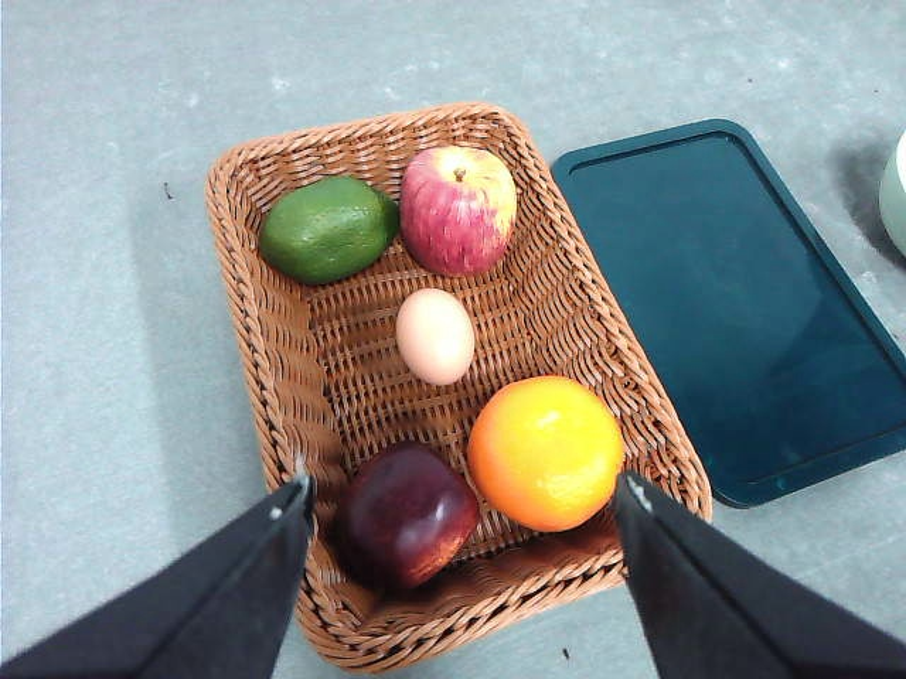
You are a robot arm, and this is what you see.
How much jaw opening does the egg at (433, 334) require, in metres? 0.044 metres
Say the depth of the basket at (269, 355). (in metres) 0.326 metres
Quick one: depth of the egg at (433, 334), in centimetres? 35.1 centimetres
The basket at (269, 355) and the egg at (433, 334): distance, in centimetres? 8.6 centimetres
